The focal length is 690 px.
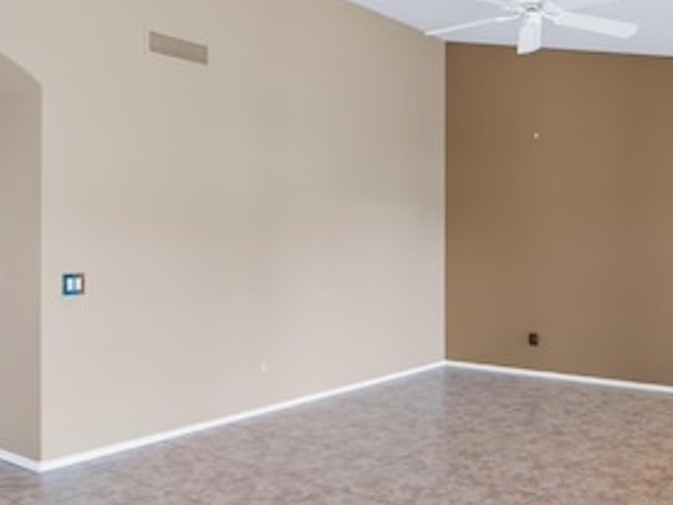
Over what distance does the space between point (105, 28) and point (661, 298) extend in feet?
16.3

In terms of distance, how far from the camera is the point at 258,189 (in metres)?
5.81

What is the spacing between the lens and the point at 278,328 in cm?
598

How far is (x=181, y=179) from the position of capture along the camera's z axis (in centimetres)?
530

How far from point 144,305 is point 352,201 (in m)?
2.21

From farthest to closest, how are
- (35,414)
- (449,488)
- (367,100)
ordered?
(367,100), (35,414), (449,488)

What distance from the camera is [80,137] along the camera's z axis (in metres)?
4.78

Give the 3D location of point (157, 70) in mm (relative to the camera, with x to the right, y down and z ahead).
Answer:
(-1166, -1251, 5129)

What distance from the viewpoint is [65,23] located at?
4697 millimetres

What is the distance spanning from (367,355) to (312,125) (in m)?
2.23

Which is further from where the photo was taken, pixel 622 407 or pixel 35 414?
pixel 622 407

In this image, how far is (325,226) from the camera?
6.36 meters

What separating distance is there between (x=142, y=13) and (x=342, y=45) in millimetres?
1932

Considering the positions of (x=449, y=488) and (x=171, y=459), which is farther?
(x=171, y=459)

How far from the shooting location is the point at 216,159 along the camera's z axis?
5.51m

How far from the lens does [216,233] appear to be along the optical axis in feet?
18.2

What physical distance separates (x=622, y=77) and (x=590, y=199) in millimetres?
1211

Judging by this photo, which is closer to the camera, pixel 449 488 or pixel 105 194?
pixel 449 488

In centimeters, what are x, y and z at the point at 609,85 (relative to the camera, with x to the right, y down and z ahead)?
(265, -163, 634)

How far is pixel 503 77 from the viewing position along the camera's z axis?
7.14 meters

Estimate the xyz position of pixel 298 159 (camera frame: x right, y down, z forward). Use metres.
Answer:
(-0.28, -0.79, 6.11)

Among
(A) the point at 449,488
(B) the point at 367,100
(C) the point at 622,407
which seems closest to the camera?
(A) the point at 449,488

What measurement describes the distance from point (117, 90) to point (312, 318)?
7.95 ft
